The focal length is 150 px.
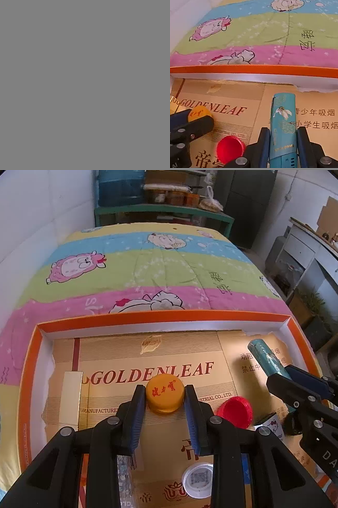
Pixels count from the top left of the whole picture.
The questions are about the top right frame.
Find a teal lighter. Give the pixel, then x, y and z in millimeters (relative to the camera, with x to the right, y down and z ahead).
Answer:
[283, 132], at (22, 38, 112)

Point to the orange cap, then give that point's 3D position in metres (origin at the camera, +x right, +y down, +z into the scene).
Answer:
(199, 112), at (-0.066, 0.032, 0.171)

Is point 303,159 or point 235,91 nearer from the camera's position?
point 303,159

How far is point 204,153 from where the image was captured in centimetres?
15.6

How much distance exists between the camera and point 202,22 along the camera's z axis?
42.2 cm

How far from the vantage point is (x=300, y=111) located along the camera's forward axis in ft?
0.508

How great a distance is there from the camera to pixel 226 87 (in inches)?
8.11

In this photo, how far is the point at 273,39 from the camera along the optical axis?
25.5 centimetres

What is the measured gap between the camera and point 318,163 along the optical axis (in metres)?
0.069

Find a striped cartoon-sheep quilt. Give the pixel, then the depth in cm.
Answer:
[298, 30], 25.6 cm

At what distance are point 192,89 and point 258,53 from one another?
0.118 m

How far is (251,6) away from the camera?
389 millimetres

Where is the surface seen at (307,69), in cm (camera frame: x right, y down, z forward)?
(5.6, -1.6, 15.4)

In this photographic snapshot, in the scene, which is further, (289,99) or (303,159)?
(289,99)

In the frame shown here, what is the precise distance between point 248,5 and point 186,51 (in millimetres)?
217

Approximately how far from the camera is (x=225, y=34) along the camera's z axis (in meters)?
0.318

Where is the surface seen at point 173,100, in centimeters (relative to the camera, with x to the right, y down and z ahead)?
(-12.5, 2.3, 20.9)

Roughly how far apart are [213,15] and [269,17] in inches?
8.31

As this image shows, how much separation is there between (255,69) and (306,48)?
0.310 feet

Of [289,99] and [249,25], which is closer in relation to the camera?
[289,99]
